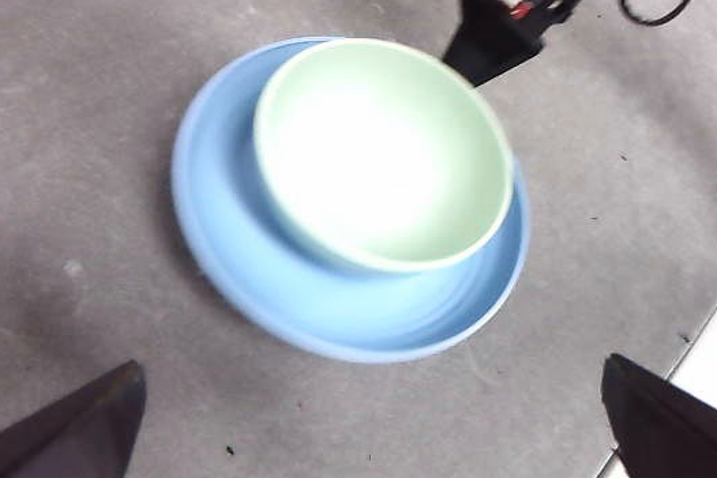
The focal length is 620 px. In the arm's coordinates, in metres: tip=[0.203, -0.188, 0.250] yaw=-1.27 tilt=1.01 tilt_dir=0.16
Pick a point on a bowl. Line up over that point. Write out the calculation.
Bowl: pixel (380, 150)
Where the gripper would land: below the picture
Gap right in the picture ≈ 0.035 m
Gap up in the picture ≈ 0.212 m
Picture right, in the arm's axes = (cos(yaw), sin(yaw)) = (cos(-1.27), sin(-1.27)) = (0.296, -0.955)
Picture up, in the arm's axes = (-sin(yaw), cos(yaw)) = (0.955, 0.296)
Move = gap right · picture right + gap up · picture up = 0.035 · (0.296, -0.955) + 0.212 · (0.955, 0.296) = (0.213, 0.029) m
New position = tip + move = (0.203, -0.188) + (0.213, 0.029) = (0.416, -0.159) m
Length of the move = √(0.213² + 0.029²) = 0.215 m
Lined up already (within 0.02 m)? 0.215 ≥ 0.02, so no
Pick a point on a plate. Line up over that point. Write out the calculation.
Plate: pixel (327, 294)
Where the gripper would land: below the picture
Gap right in the picture ≈ 0.010 m
Gap up in the picture ≈ 0.120 m
Picture right, in the arm's axes = (cos(yaw), sin(yaw)) = (cos(-1.27), sin(-1.27)) = (0.296, -0.955)
Picture up, in the arm's axes = (-sin(yaw), cos(yaw)) = (0.955, 0.296)
Move = gap right · picture right + gap up · picture up = 0.010 · (0.296, -0.955) + 0.120 · (0.955, 0.296) = (0.118, 0.026) m
New position = tip + move = (0.203, -0.188) + (0.118, 0.026) = (0.321, -0.162) m
Length of the move = √(0.118² + 0.026²) = 0.121 m
Lined up already (within 0.02 m)? 0.121 ≥ 0.02, so no
